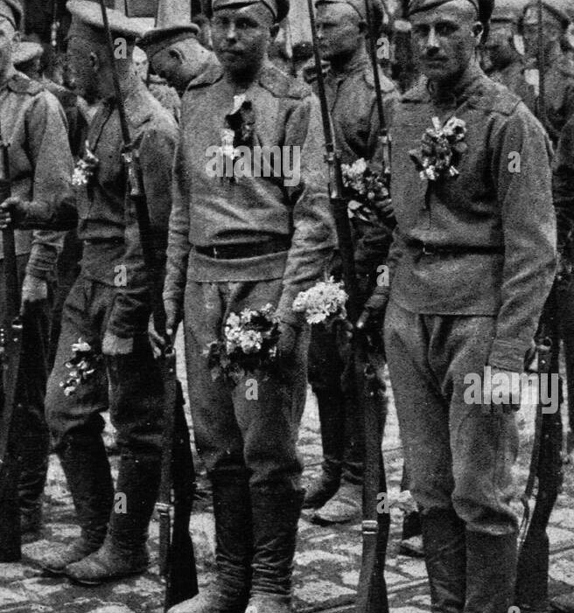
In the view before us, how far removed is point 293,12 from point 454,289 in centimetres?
1429

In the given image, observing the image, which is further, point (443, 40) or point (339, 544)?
point (339, 544)

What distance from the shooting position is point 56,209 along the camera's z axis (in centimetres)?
690

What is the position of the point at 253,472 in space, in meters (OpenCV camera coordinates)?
(-0.13, 0.64, 6.01)

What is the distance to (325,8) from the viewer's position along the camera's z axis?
768 centimetres

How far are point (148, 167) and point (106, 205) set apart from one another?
31 centimetres

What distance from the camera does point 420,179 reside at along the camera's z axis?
17.8 ft

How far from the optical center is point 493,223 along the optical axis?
17.5 feet

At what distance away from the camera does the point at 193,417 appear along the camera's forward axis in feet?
20.2

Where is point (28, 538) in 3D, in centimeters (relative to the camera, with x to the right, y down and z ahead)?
(-120, 108, 727)

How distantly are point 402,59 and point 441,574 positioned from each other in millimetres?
8796

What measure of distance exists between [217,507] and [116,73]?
182 centimetres

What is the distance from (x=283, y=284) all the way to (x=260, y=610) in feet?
4.10

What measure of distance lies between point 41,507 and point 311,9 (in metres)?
2.83

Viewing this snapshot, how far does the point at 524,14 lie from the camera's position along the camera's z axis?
38.1ft

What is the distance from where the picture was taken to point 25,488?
7.31 meters

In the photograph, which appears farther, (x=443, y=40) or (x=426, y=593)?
(x=426, y=593)

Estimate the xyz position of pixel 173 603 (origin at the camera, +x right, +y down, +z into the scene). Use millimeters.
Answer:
(-447, 1169, 6192)

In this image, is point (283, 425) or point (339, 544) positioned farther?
point (339, 544)

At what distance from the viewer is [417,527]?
7235 mm

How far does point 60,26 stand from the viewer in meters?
16.0
